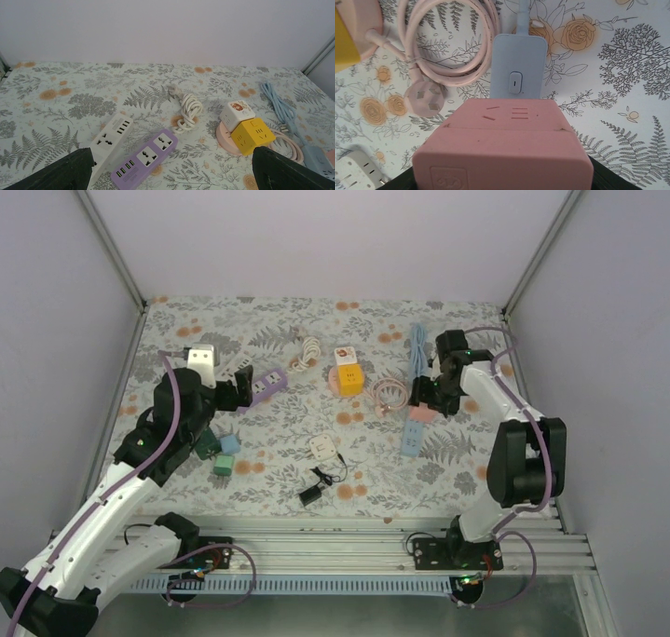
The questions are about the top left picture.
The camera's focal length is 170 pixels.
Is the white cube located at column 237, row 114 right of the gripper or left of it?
Right, that's it.

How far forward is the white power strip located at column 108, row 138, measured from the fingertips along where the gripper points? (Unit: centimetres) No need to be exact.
Roughly 22 cm.

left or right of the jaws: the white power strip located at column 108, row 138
I'm going with left.

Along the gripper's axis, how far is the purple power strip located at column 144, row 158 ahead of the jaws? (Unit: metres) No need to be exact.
Close to 0.19 m.

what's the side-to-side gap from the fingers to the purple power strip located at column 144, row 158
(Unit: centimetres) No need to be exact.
Should be 5 cm left.

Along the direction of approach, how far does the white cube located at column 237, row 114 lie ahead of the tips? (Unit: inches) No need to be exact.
11 in forward.

